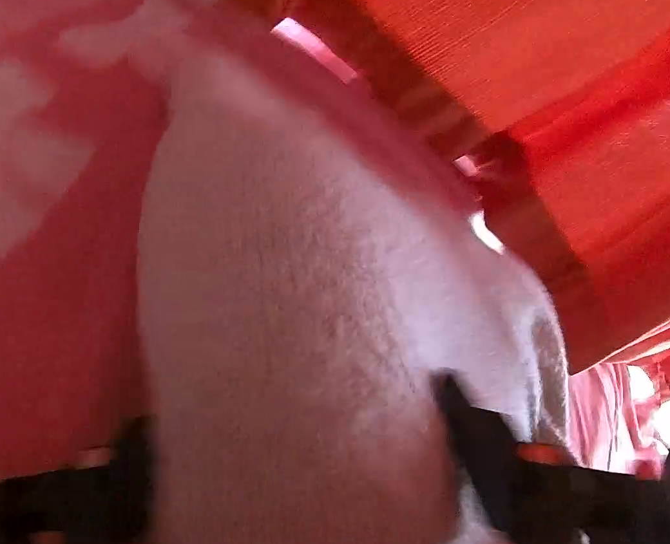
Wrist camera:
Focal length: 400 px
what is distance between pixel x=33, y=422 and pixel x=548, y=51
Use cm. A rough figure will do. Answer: approximately 36 cm
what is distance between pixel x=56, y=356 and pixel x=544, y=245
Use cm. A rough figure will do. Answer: approximately 41 cm
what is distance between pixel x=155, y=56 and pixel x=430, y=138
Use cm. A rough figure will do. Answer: approximately 24 cm
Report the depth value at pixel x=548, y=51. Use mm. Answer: approximately 235 mm
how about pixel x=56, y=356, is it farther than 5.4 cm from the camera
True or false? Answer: true
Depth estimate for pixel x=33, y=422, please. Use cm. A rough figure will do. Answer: approximately 9 cm
